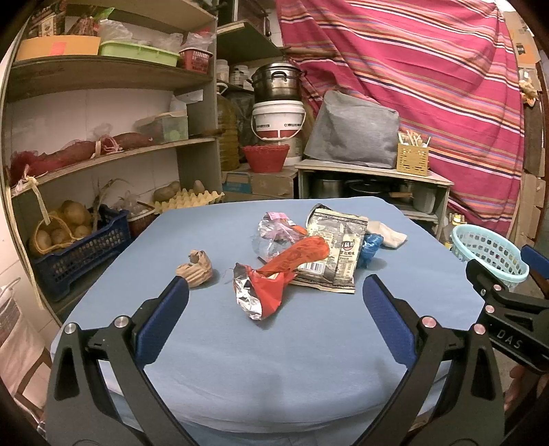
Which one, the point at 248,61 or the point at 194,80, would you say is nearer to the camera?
the point at 194,80

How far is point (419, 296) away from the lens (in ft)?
0.80

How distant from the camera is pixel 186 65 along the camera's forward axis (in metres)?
0.62

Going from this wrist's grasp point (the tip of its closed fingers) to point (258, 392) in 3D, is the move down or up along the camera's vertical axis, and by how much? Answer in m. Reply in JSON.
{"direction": "down", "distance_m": 0.129}

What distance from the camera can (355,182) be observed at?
39.82 inches

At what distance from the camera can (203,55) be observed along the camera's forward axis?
66.5 centimetres

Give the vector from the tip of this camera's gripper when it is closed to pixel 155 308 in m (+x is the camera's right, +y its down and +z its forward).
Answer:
(-0.050, 0.003, -0.057)

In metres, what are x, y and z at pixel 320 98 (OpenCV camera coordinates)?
(0.285, -0.747, 1.149)

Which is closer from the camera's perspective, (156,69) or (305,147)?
(156,69)

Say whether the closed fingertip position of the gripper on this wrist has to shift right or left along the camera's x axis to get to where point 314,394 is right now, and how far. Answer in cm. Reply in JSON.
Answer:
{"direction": "right", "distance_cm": 3.7}

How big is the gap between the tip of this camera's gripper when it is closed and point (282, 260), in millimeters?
129

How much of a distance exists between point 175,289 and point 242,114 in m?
1.27

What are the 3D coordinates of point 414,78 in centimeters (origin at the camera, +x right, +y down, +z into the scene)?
(83.8, -84.0, 84.9)

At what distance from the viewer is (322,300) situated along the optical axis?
10.54 inches

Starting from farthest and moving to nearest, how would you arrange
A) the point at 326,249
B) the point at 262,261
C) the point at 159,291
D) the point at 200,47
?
1. the point at 200,47
2. the point at 262,261
3. the point at 159,291
4. the point at 326,249

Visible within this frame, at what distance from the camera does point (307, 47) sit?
1.03m

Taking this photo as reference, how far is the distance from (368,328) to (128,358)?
0.25 metres

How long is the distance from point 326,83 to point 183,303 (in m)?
1.38

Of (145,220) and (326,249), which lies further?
(145,220)

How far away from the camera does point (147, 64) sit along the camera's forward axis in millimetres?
444

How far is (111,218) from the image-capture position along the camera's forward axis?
535 mm

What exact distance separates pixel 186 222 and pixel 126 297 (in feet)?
0.98

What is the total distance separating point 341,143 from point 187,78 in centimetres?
77.8

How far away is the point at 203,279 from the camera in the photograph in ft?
0.97

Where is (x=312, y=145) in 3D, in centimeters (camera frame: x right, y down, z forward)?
(20.5, -39.7, 110.1)

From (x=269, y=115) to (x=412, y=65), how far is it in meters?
0.96

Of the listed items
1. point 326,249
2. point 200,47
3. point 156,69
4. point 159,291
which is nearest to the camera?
point 326,249
